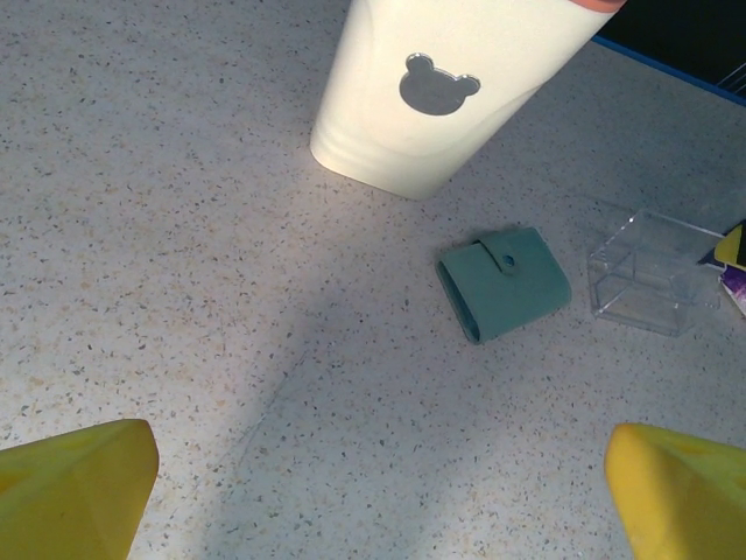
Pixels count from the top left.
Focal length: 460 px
**How far the fingers are from the closed teal bifold card holder located at 504,284? Round it.**
29 centimeters.

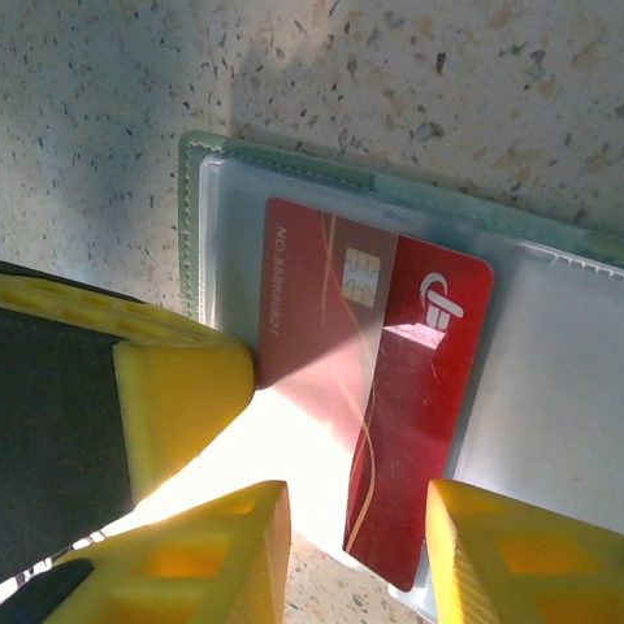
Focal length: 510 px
**How far the fingers are from the red credit card located at 388,376? Round it.**
3 centimeters.

